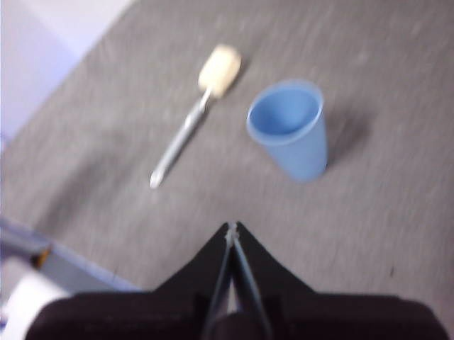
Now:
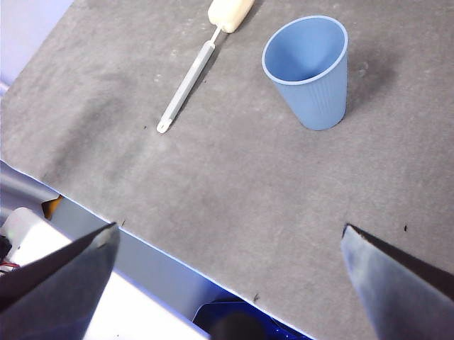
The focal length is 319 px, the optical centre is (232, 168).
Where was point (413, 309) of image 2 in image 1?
on the gripper
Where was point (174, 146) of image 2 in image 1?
[166, 199]
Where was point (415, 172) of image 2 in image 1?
[396, 218]
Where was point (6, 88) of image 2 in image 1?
[1, 146]
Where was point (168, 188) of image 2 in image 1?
[159, 240]
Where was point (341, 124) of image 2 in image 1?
[324, 174]
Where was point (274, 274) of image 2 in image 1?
hidden
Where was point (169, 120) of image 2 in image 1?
[162, 175]
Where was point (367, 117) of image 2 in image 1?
[347, 168]
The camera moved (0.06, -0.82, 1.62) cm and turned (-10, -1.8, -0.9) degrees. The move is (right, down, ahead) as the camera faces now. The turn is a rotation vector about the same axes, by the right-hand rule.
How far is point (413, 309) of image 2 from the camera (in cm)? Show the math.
In image 1: it moves with the camera, so can't triangulate
Estimated depth ≈ 9.1 cm
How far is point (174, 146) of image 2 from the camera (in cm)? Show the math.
In image 1: (166, 199)
Lens distortion: small
With the camera's turn undone = (166, 199) rotated by (10, 1.8, 0.9) degrees = (176, 142)
Disparity in y = 142 − 146 = -4 px, too small to triangulate
Estimated depth ≈ 47.3 cm
